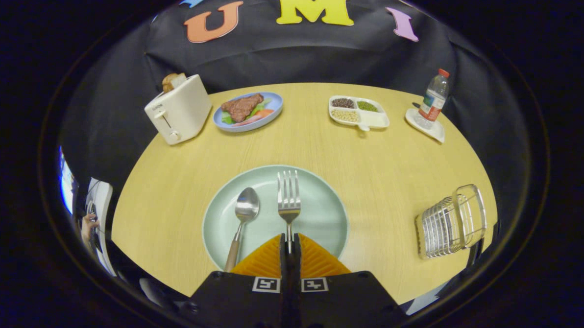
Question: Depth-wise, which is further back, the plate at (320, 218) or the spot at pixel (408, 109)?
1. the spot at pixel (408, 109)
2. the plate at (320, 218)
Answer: 1

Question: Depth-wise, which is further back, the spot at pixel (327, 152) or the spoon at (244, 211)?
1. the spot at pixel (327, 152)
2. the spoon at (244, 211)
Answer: 1

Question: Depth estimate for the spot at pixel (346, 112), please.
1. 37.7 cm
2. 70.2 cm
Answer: 1

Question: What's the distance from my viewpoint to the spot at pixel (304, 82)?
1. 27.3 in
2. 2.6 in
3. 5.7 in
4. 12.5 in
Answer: 1

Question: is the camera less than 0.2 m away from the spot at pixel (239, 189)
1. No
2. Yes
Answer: 1

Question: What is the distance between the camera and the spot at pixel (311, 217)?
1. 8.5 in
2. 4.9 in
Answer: 1

